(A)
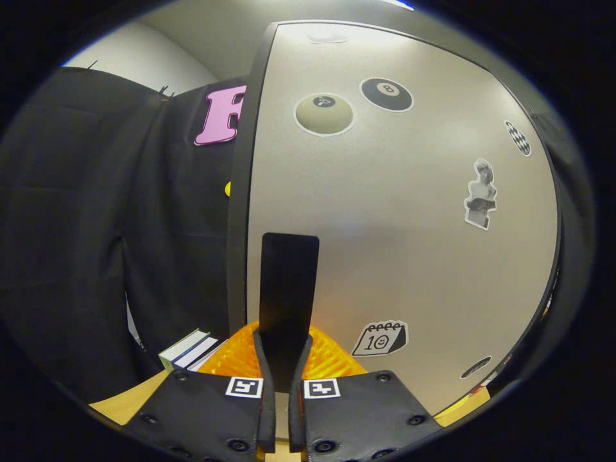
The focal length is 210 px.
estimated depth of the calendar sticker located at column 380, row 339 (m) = 0.14
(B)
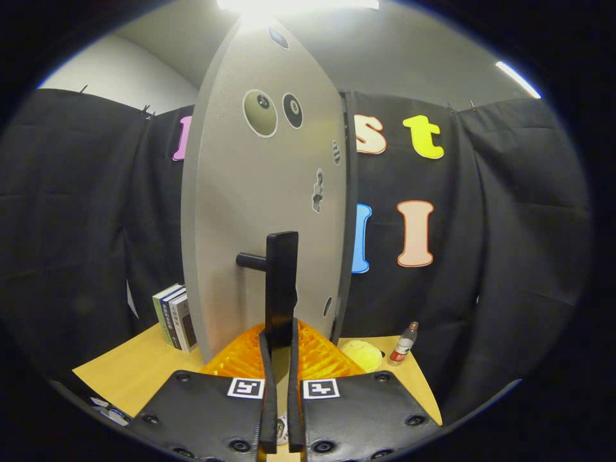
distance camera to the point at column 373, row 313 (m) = 0.85
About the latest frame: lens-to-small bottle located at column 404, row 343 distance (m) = 0.61
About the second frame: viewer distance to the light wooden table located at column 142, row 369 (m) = 0.39
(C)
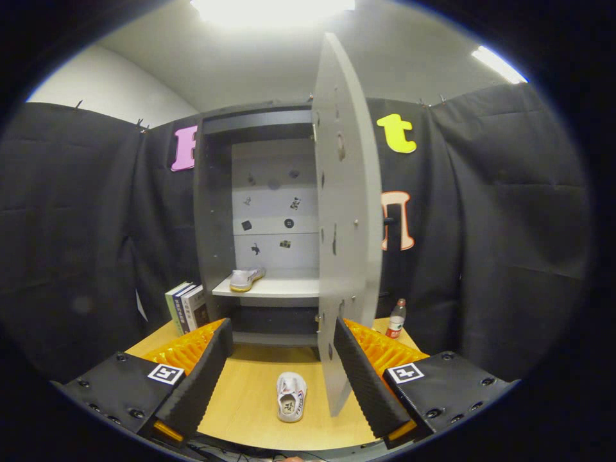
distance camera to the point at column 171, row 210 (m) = 0.96
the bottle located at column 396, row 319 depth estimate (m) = 0.73
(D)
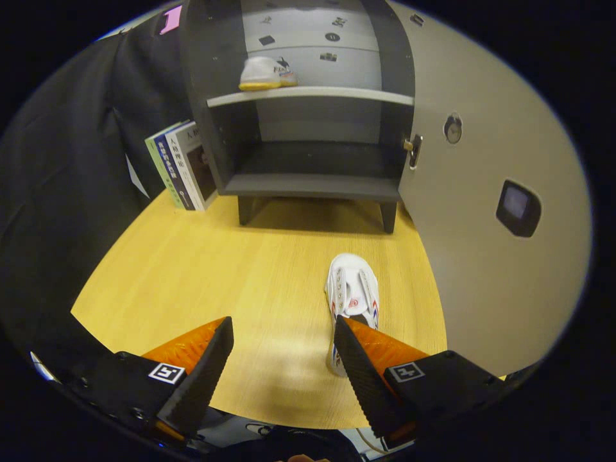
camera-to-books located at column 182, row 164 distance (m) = 0.42
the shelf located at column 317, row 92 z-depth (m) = 0.24
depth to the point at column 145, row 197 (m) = 0.83
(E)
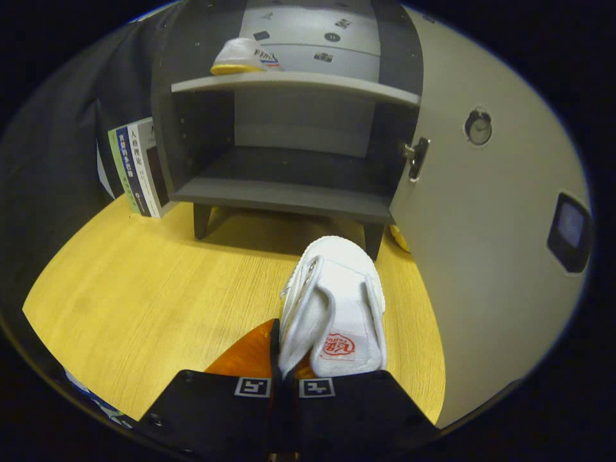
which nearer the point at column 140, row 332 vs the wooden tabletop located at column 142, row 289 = point at column 140, row 332
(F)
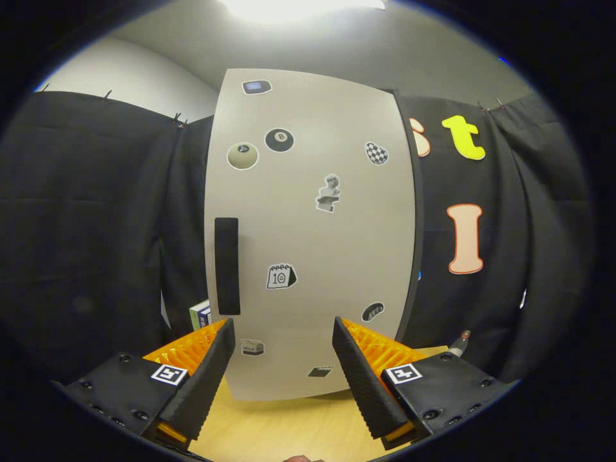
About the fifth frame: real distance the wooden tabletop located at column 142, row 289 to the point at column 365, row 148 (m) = 0.61
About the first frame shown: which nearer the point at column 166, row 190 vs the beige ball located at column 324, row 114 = beige ball located at column 324, row 114
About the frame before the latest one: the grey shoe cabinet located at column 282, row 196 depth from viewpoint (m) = 0.31
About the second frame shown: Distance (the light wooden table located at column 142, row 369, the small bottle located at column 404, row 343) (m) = 0.96
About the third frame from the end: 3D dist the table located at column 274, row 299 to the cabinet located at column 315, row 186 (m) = 0.25
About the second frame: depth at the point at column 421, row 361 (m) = 0.82
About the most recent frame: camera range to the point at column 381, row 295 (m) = 0.34
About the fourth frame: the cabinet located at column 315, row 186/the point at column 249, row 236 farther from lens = point at column 249, row 236
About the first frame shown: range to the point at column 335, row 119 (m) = 0.14
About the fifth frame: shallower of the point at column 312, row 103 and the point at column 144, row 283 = point at column 144, row 283
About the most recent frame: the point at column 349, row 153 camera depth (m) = 0.31
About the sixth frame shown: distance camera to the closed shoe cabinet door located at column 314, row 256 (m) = 0.29
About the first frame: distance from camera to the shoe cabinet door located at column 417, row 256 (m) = 0.13
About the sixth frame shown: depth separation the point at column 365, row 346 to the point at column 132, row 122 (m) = 0.62
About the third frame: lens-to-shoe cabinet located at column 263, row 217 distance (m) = 0.85
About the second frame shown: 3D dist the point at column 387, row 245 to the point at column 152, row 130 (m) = 1.48
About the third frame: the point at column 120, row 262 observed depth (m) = 0.80
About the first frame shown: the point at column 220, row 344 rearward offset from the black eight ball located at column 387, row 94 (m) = 0.26
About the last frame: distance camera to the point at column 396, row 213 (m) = 0.34
